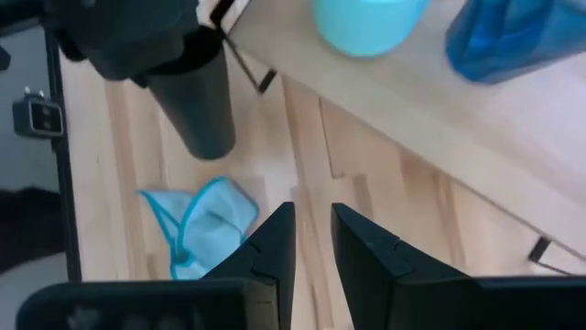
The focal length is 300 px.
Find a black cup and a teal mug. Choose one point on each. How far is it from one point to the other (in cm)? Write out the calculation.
Black cup: pixel (188, 81), depth ≈ 24.4 cm
Teal mug: pixel (364, 26), depth ≈ 19.1 cm
Gap across the image ≈ 13.4 cm
Depth gap = 24.4 - 19.1 = 5.3 cm
Distance = sqrt(gap across the image^2 + depth gap^2) = sqrt(13.4^2 + 5.3^2) = 14.4 cm
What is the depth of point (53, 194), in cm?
42.4
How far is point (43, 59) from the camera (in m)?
0.439
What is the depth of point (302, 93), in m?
0.399
